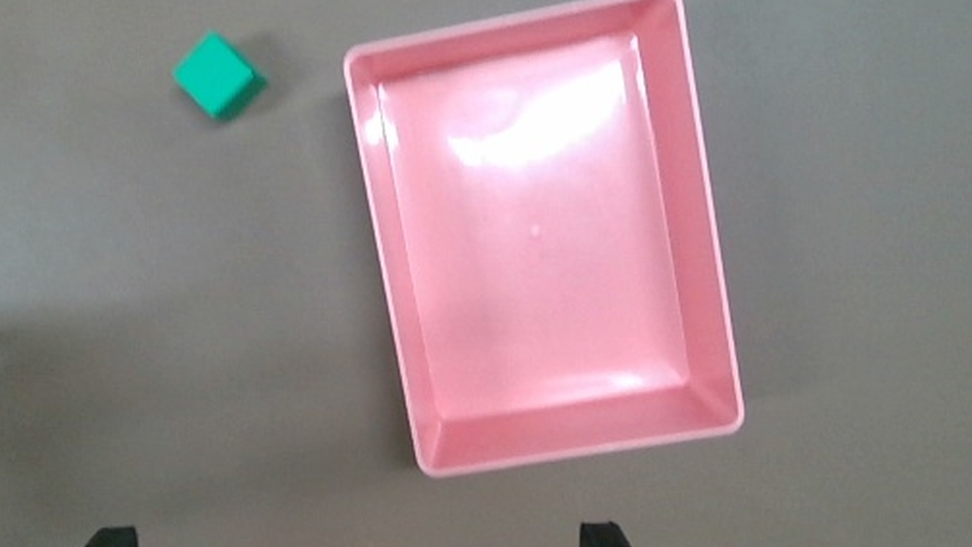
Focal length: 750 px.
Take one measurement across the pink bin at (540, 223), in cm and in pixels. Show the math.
Real size ≈ 24.7 cm
Edges: (381, 261), (712, 206)
Size in pixels = √((712 − 381)² + (261 − 206)²) = 336 px
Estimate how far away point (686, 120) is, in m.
0.54
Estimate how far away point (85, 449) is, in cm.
69.2
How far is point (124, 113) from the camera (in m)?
0.66
